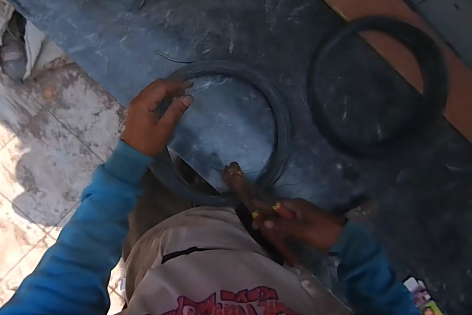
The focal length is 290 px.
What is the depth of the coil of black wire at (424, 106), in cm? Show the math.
Opposite edges: (305, 83), (449, 83)
Physical size ≈ 30.4 cm
Apparent size = 449 − 305 = 144 px
Depth = focal length × physical size ÷ apparent size = 290 × 30.4 ÷ 144 = 61.2 cm
